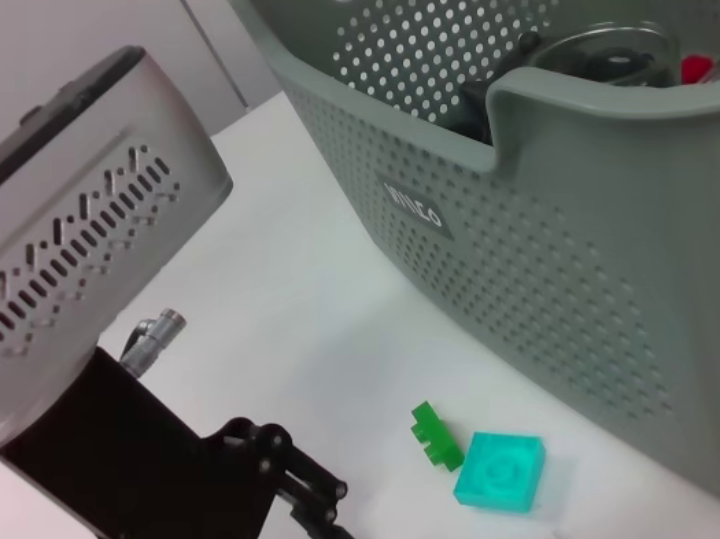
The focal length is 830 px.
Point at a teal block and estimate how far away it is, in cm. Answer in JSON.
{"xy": [501, 471], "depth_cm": 35.5}
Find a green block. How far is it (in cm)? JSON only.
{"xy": [431, 432], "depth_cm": 37.9}
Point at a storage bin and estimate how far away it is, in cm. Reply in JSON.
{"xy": [650, 247], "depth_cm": 22.5}
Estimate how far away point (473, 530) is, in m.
0.35
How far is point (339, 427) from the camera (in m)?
0.42
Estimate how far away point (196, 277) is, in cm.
57.8
